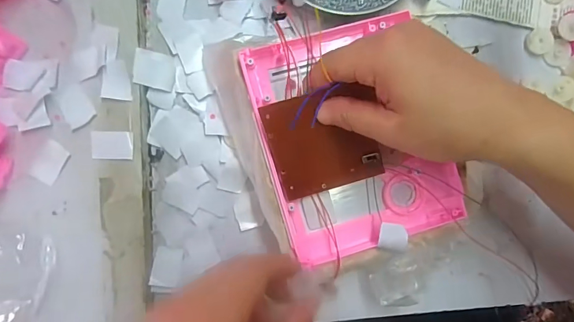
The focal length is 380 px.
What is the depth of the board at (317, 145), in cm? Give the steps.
Endpoints: (263, 133), (376, 99)
Physical size ≈ 8.3 cm
Apparent size = √((376 − 263)² + (133 − 99)²) = 118 px
Depth = focal length × physical size ÷ apparent size = 380 × 8.3 ÷ 118 = 26.7 cm
